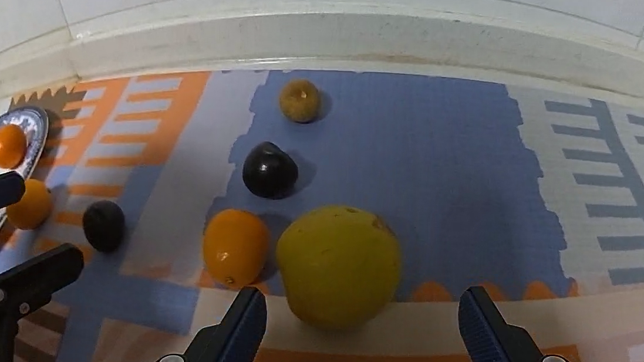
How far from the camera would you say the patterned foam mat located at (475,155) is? about 21.7cm
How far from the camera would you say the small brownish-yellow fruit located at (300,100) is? about 21.8cm
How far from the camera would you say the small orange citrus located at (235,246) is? about 14.5cm
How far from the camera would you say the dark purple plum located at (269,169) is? about 17.7cm
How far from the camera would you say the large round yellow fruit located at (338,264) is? about 12.2cm
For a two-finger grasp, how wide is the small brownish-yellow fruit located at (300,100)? about 2.7cm
